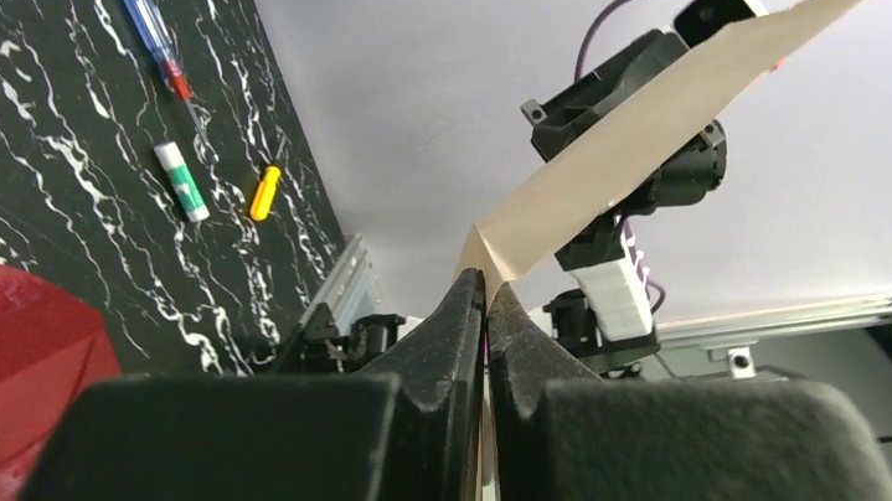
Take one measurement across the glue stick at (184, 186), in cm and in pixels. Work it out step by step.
True size ≈ 8.4 cm
Edges: (163, 143), (201, 220)
Apparent size = √((201 − 163)² + (220 − 143)²) = 86 px
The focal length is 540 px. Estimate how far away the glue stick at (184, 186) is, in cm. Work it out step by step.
Distance = focal length × true size / apparent size = 540 × 8.4 / 86 = 52.7 cm
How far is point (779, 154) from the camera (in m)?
0.820
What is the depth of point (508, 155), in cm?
87.4
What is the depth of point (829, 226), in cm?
87.6
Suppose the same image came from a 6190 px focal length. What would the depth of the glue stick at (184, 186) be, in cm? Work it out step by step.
Distance = focal length × true size / apparent size = 6190 × 8.4 / 86 = 604.6 cm
